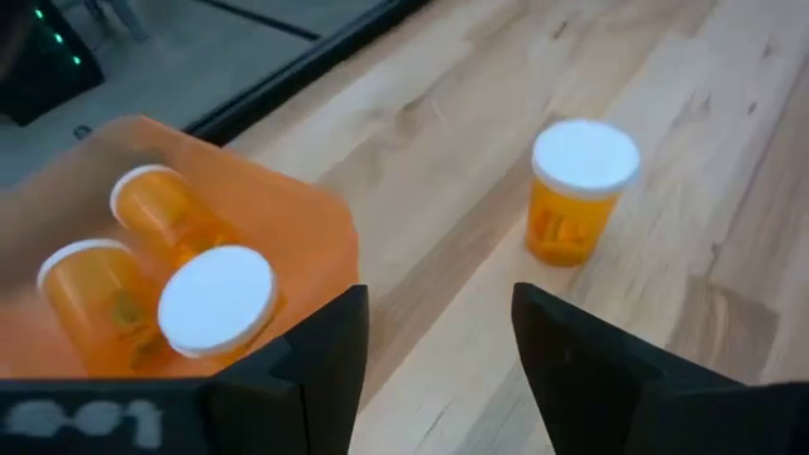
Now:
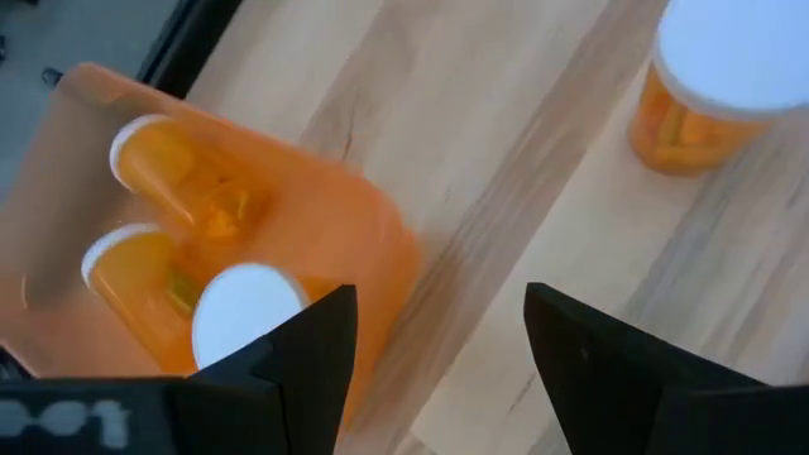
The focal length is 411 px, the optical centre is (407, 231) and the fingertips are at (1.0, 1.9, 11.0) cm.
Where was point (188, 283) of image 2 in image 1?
[137, 308]
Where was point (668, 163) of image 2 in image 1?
[550, 255]
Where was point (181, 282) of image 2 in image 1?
[130, 306]
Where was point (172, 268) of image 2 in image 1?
[128, 292]
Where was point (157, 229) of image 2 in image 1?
[129, 252]
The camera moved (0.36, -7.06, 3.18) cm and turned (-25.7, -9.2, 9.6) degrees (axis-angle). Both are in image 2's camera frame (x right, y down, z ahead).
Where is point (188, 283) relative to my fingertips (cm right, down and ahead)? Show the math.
Same point in image 1: (137, 308)
Lens distortion: small
Corrected for the turn = (137, 308) rotated by (25.7, 9.2, -9.6) degrees = (224, 158)
Parallax in y = 158 - 283 = -125 px
Pixels from centre = 158 - 231 = -73 px
Depth = (focal length * move down - pixels from centre * move ahead) / parallax = (411 * (-7.06) - (-73) * 3.18) / (-125) = (-2901.66 - (-232.14)) / (-125) = -2669.52 / (-125) = 21.4 cm
Right of the camera = (x - centre x) * depth / focal length = (188 - 407) * 21.4 / 411 = -11.4 cm
Down from the camera = (y - centre y) * depth / focal length = (283 - 231) * 21.4 / 411 = 2.7 cm
From the fingertips = (right, down, depth) - fingertips = (-11.4, 2.7, 21.4) - (1.0, 1.9, 11.0) = (-12.4, 0.8, 10.4) cm
Between the fingers? no
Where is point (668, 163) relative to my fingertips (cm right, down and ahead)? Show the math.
Same point in image 1: (550, 255)
Lens distortion: small
Corrected for the turn = (550, 255) rotated by (25.7, 9.2, -9.6) degrees = (634, 20)
Parallax in y = 20 - 163 = -143 px
Pixels from centre = 20 - 231 = -211 px
Depth = (focal length * move down - pixels from centre * move ahead) / parallax = (411 * (-7.06) - (-211) * 3.18) / (-143) = (-2901.66 - (-670.98)) / (-143) = -2230.68 / (-143) = 15.6 cm
Right of the camera = (x - centre x) * depth / focal length = (668 - 407) * 15.6 / 411 = 9.9 cm
Down from the camera = (y - centre y) * depth / focal length = (163 - 231) * 15.6 / 411 = -2.6 cm
From the fingertips = (right, down, depth) - fingertips = (9.9, -2.6, 15.6) - (1.0, 1.9, 11.0) = (8.9, -4.5, 4.6) cm
Between the fingers? no
